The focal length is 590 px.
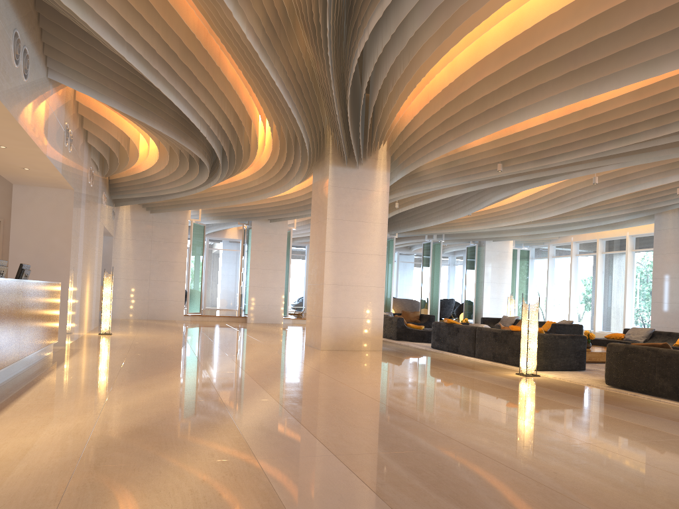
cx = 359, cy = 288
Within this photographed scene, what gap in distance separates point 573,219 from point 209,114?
11648 mm

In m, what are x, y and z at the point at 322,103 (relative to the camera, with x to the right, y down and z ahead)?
(-0.60, -2.97, 9.46)

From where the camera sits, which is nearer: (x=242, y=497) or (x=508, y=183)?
(x=242, y=497)

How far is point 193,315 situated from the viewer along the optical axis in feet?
65.2

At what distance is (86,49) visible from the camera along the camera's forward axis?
282 inches

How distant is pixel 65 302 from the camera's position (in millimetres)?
9733

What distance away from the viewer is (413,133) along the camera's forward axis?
404 inches

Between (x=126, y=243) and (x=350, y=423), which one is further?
(x=126, y=243)

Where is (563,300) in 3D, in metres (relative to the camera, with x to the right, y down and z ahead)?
(7.87, 0.47, 22.74)

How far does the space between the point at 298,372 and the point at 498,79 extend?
4.55 m

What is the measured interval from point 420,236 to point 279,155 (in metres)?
12.2

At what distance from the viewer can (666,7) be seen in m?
5.58

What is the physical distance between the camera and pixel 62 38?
6787mm

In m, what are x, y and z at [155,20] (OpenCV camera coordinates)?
(-2.16, -2.83, 6.21)

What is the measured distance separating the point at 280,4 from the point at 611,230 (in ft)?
56.0

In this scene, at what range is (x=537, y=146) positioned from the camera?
10.1 m

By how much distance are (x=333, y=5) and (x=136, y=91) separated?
376 centimetres

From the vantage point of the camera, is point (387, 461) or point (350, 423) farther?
point (350, 423)

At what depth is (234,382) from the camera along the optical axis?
6.61 m

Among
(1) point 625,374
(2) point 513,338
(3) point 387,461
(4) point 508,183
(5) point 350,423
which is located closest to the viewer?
(3) point 387,461

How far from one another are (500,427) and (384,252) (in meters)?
7.00

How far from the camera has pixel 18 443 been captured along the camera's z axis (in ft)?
12.1

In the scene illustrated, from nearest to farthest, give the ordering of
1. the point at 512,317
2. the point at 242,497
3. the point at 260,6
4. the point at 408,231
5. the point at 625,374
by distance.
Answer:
1. the point at 242,497
2. the point at 260,6
3. the point at 625,374
4. the point at 512,317
5. the point at 408,231
